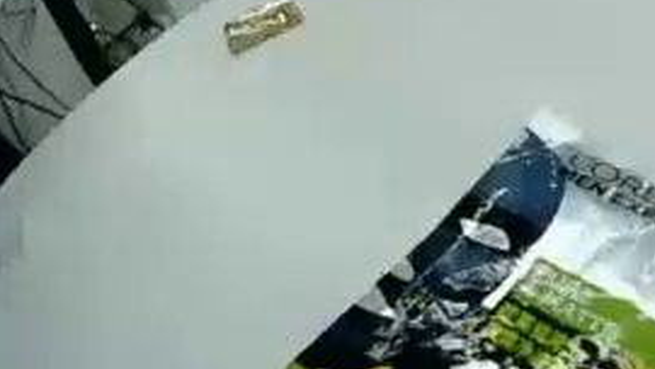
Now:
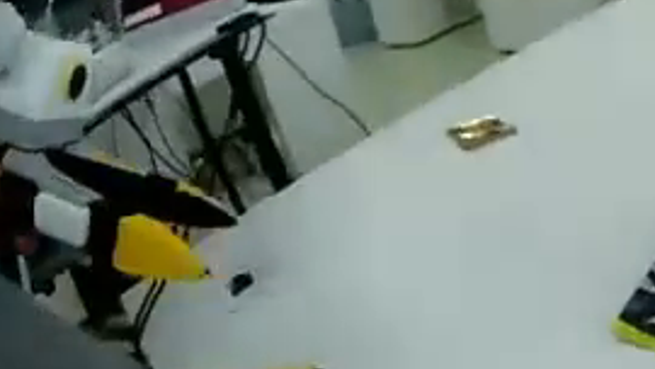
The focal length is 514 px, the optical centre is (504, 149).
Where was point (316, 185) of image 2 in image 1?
[77, 123]
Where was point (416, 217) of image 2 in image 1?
[143, 172]
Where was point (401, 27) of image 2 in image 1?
out of view
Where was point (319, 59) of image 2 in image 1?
out of view
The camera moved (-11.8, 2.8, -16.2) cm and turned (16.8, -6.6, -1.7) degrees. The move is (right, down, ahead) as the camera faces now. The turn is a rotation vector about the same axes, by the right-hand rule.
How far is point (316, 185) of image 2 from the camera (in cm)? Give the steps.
Match in image 1: (77, 123)
Lens distortion: too large to triangulate
Depth by eye ≈ 50.8 cm
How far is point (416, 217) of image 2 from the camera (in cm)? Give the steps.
Match in image 1: (143, 172)
Lens distortion: too large to triangulate
Depth by eye ≈ 43.1 cm
